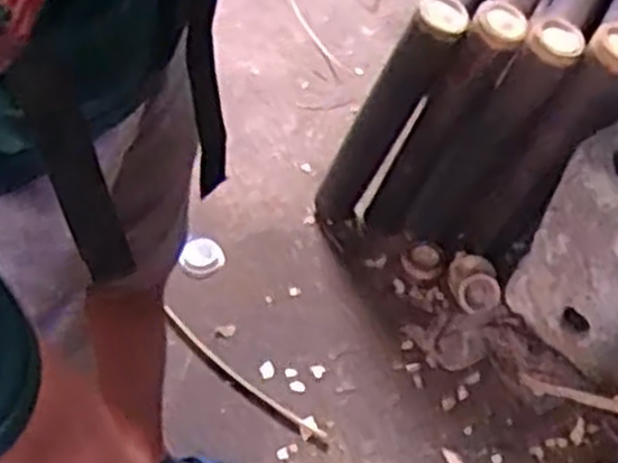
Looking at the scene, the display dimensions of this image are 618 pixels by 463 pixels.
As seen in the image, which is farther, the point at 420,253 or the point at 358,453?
the point at 420,253

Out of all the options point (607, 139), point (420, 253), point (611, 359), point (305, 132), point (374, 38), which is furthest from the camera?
point (374, 38)

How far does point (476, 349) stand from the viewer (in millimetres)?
1447

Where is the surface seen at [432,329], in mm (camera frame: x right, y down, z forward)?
(204, 162, 1483)

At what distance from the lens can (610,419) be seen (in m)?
1.382

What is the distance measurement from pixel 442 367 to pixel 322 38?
0.891m

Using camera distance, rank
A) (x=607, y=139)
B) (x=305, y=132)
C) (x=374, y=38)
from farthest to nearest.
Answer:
(x=374, y=38)
(x=305, y=132)
(x=607, y=139)

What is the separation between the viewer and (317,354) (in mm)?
1463

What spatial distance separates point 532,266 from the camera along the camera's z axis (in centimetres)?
139.9

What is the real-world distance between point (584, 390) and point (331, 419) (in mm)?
400

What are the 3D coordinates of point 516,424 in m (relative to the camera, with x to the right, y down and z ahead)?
(0.320, 0.298, 1.381)

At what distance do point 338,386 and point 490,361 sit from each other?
0.247m

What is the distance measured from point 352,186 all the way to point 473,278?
0.956ft

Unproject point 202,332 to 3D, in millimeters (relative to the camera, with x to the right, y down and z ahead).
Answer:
(-179, 169, 1495)

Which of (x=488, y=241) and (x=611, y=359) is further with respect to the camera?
(x=488, y=241)

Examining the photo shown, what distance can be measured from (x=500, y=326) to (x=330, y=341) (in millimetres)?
278

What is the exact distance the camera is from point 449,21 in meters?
1.251

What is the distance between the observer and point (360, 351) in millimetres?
1469

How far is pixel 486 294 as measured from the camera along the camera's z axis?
1.491 metres

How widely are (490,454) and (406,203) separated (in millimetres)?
461

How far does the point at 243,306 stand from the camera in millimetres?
1537

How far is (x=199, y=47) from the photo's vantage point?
63.0 centimetres
